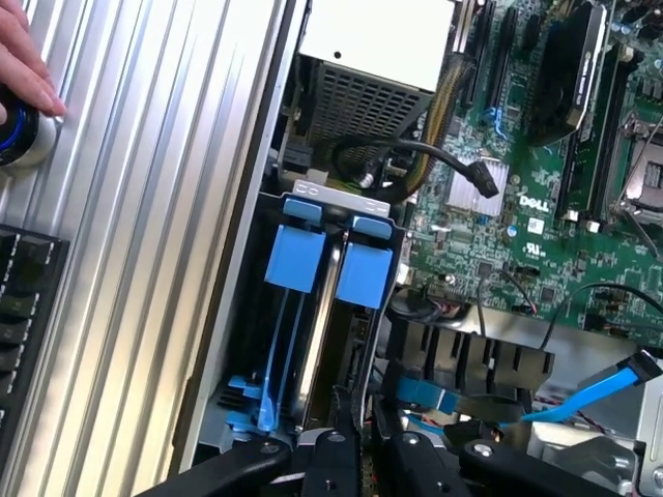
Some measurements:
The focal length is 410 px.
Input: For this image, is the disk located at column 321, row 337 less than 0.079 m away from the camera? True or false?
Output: false
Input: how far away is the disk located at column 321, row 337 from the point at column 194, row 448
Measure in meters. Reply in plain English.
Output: Measured point to point, the point at column 194, row 448 and the disk located at column 321, row 337 are 0.069 m apart.
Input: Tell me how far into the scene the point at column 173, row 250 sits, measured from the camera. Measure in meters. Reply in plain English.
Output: From where the picture was taken, the point at column 173, row 250 is about 0.331 m away.
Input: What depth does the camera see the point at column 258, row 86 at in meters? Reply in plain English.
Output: Looking through the camera, the point at column 258, row 86 is about 0.345 m away.
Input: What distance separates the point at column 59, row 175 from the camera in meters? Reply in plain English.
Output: The point at column 59, row 175 lies at roughly 0.322 m from the camera.
